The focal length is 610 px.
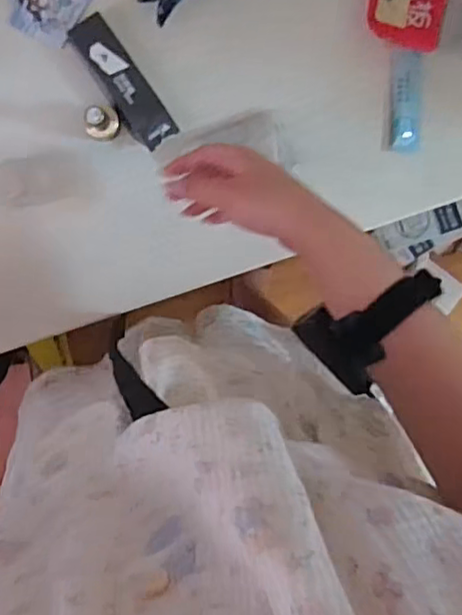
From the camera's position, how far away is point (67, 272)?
0.644 metres

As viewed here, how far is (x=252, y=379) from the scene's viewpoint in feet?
1.603

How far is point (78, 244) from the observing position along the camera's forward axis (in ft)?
2.091

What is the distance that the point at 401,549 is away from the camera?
9.25 inches

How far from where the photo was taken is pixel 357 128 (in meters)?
0.645

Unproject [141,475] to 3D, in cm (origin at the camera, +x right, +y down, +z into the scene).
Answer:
(-5.1, 9.4, 34.9)

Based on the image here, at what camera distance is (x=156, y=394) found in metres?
0.448

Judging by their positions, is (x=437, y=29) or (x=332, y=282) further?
(x=437, y=29)

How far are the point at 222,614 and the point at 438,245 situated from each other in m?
1.304

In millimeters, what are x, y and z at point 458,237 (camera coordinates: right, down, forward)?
(505, -160, 1419)

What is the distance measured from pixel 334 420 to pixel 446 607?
0.245m

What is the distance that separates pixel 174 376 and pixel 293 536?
23.9 cm

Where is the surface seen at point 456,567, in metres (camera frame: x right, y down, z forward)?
(0.080, 0.092, 0.236)

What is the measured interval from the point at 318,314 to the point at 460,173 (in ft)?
1.009

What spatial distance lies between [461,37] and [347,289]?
0.306 meters

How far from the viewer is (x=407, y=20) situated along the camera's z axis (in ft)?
1.903

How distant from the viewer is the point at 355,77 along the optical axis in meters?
0.631

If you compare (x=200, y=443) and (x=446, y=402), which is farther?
(x=446, y=402)

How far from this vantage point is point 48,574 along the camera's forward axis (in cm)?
26.9

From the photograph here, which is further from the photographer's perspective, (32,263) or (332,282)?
(32,263)

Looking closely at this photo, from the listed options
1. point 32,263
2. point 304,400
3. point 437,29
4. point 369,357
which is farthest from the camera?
point 32,263

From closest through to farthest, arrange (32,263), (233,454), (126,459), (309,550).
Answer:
(309,550), (233,454), (126,459), (32,263)

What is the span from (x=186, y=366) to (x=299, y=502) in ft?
0.742
